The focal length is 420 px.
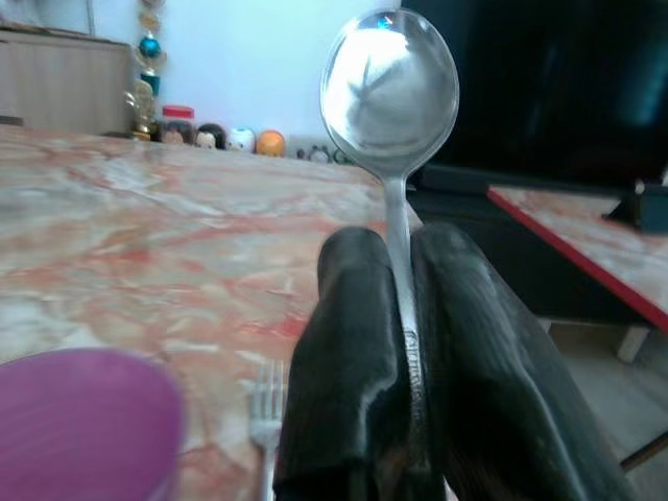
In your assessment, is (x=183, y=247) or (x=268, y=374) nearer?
(x=268, y=374)

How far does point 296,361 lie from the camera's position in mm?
68

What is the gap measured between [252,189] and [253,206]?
0.076 meters

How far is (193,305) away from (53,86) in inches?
38.91

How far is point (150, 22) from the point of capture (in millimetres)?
1382

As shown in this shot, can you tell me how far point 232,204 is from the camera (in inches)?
21.73

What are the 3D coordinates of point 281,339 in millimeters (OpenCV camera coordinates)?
(-36, 65, 300)

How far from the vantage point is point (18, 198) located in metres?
0.480

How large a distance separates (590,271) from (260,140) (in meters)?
1.203

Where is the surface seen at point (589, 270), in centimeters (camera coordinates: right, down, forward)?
(33.2, 2.8, 53.5)

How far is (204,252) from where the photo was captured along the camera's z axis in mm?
415

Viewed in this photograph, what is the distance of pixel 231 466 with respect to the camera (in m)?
0.202

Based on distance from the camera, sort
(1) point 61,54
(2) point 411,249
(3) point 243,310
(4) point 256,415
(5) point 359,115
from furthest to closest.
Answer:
(1) point 61,54
(3) point 243,310
(4) point 256,415
(5) point 359,115
(2) point 411,249

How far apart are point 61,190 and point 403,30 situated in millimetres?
537

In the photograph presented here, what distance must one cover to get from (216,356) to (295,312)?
7.9 cm

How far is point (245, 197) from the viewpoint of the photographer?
581 millimetres

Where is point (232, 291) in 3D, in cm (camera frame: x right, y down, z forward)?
(-8.3, 3.6, 35.1)

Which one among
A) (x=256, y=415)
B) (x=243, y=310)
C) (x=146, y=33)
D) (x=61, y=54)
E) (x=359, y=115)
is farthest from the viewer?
(x=146, y=33)

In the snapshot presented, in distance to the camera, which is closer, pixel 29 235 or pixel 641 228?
pixel 29 235

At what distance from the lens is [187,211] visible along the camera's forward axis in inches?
20.00

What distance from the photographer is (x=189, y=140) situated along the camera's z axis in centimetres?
142.6

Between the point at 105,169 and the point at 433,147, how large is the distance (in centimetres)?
63.3

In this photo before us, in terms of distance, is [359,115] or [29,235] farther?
[29,235]
